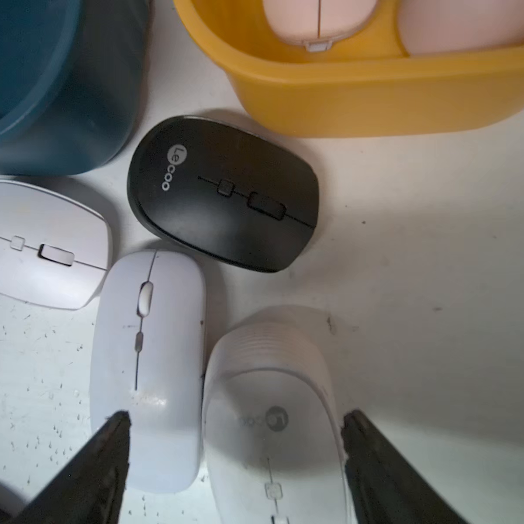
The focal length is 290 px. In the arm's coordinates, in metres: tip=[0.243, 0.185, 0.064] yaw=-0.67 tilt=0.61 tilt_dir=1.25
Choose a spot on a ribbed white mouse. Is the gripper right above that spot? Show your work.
Ribbed white mouse: pixel (270, 408)
Where the gripper would land: (253, 400)
Offset right in the picture ≈ 0.007 m
Offset up in the picture ≈ -0.002 m
Picture right, in the arm's axes = (cos(yaw), sin(yaw)) = (cos(-0.67), sin(-0.67)) = (0.784, -0.621)
Picture up, in the arm's axes = (-sin(yaw), cos(yaw)) = (0.621, 0.784)
Move = offset right × picture right + offset up × picture up = 0.007 × (0.784, -0.621) + (-0.002) × (0.621, 0.784) = (0.004, -0.006) m
Goal = tip + move = (0.243, 0.185) + (0.004, -0.006) = (0.247, 0.179) m
Distance to move = √(0.004² + (-0.006)²) = 0.007 m
Lined up (within 0.02 m)? 0.007 < 0.02, so yes
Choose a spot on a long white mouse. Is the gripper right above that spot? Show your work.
Long white mouse: pixel (147, 354)
Where the gripper would land: (253, 400)
Offset right in the picture ≈ -0.050 m
Offset up in the picture ≈ 0.014 m
Picture right, in the arm's axes = (cos(yaw), sin(yaw)) = (cos(-0.67), sin(-0.67)) = (0.784, -0.621)
Picture up, in the arm's axes = (-sin(yaw), cos(yaw)) = (0.621, 0.784)
Move = offset right × picture right + offset up × picture up = -0.050 × (0.784, -0.621) + 0.014 × (0.621, 0.784) = (-0.031, 0.042) m
Goal = tip + move = (0.243, 0.185) + (-0.031, 0.042) = (0.212, 0.227) m
Distance to move = √((-0.031)² + 0.042²) = 0.052 m
Lined up (within 0.02 m)? 0.052 ≥ 0.02, so no
